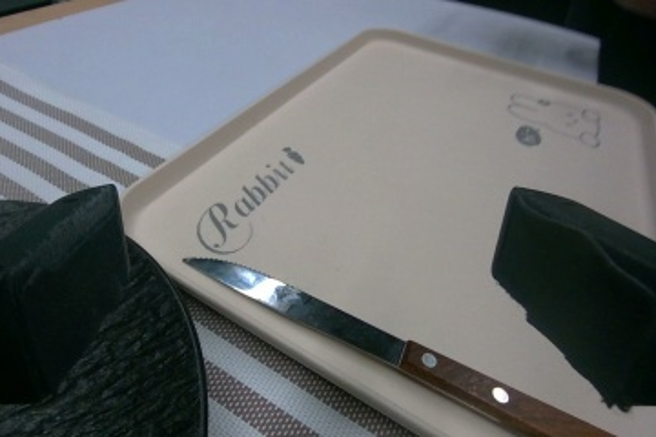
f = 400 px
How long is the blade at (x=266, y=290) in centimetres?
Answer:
about 10.0 cm
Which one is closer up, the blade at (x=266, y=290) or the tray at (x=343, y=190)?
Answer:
the blade
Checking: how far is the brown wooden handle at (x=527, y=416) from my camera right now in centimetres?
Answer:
about 14.7 cm
